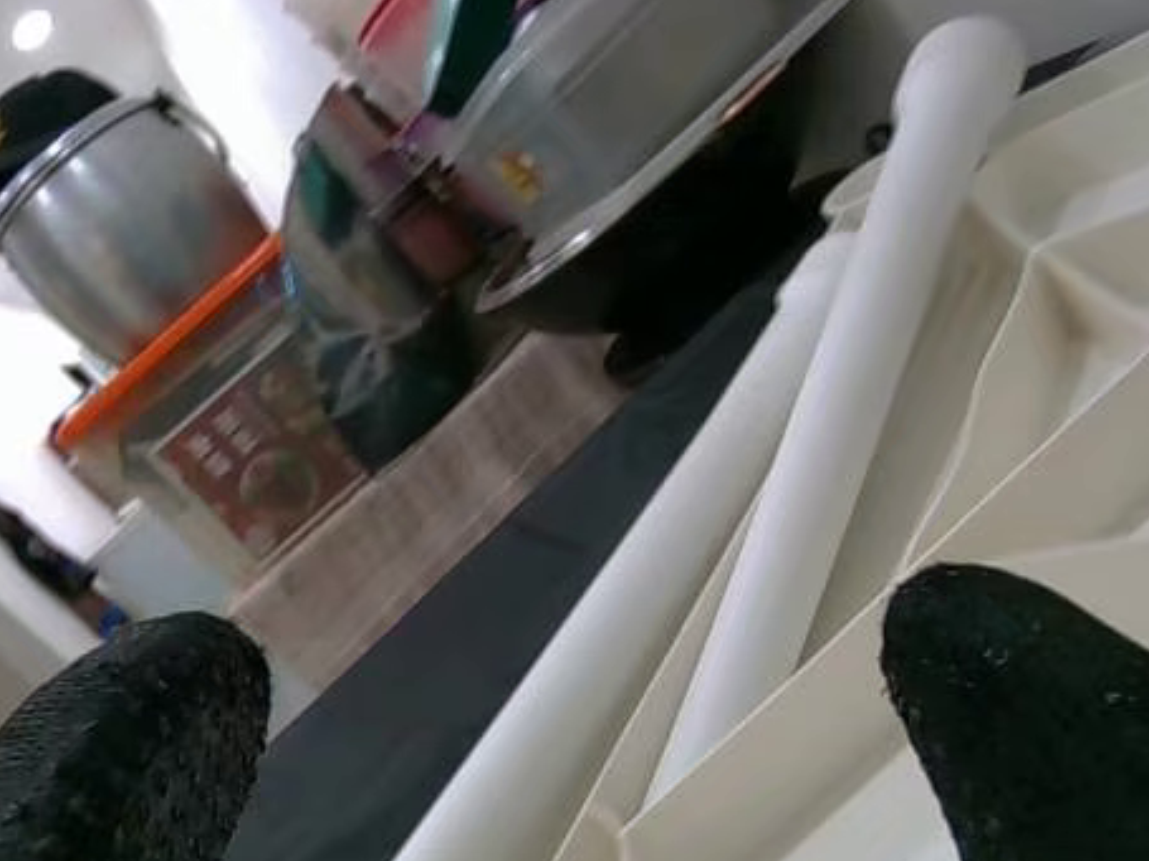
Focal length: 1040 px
<question>What's the minimum gripper opening that fits around the big pot at (x=130, y=215)?</question>
<answer>roughly 265 millimeters</answer>
<question>Camera distance of the big pot at (x=130, y=215)?</question>
<answer>roughly 1060 millimeters</answer>
